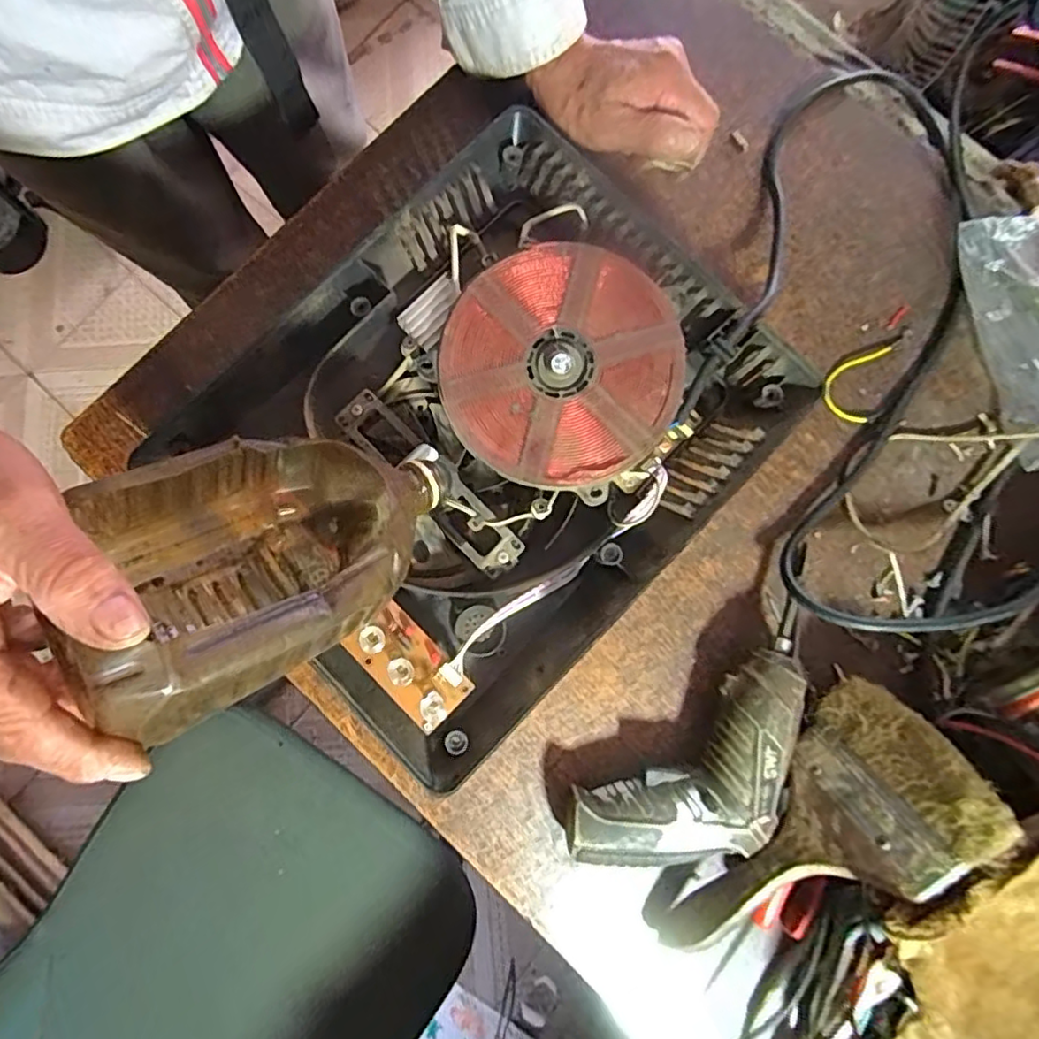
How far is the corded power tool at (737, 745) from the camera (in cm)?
37.4
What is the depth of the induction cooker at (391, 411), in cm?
39.5
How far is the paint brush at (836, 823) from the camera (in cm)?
35.2
